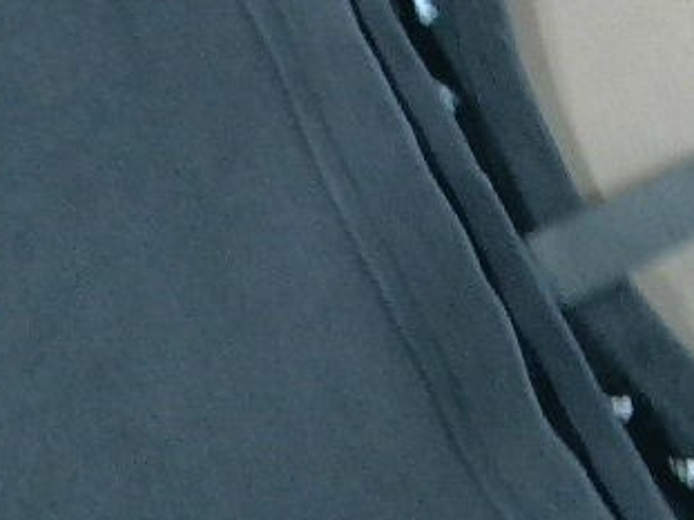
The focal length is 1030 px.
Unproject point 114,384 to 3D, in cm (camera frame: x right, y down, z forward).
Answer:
(-5.5, 3.0, 24.3)

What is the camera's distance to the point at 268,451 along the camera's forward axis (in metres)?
0.237

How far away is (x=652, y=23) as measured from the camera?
224mm

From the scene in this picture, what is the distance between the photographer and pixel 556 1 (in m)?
0.227

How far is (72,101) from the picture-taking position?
0.249 m

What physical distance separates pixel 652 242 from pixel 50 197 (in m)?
0.139

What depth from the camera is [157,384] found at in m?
0.242

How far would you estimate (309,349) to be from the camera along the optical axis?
0.781 feet

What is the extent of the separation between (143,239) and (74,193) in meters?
0.021

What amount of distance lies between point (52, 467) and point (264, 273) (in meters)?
0.068

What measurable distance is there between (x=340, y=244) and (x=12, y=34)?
0.096 metres

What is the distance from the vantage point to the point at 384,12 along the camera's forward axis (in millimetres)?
235

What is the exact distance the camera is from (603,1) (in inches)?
8.90

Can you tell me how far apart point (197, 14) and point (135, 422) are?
99mm

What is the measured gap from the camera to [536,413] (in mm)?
224

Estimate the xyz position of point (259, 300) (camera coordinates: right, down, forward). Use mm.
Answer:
(-20, 9, 241)

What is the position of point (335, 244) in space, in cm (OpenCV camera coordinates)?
(-0.3, -0.4, 23.9)

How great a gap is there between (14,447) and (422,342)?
0.100 metres
